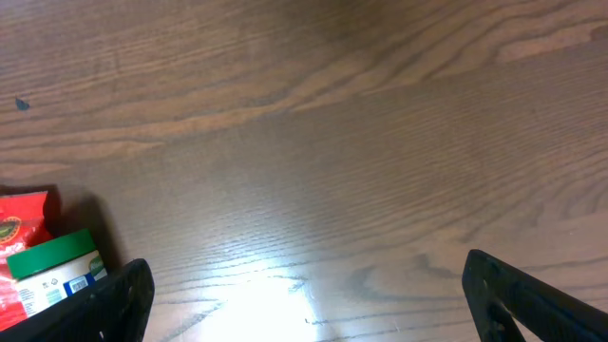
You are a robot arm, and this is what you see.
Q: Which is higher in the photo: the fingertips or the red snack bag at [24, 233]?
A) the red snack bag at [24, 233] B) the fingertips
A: A
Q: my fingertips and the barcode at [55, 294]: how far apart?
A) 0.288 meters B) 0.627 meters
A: A
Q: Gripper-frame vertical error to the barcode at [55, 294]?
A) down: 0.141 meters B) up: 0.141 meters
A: A
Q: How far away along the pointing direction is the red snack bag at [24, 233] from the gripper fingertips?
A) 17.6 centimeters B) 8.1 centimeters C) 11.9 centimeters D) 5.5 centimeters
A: A
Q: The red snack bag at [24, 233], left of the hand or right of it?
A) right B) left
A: B
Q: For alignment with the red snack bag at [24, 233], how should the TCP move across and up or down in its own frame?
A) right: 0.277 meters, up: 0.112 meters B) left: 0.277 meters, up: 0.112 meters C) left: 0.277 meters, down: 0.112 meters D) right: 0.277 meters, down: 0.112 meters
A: C
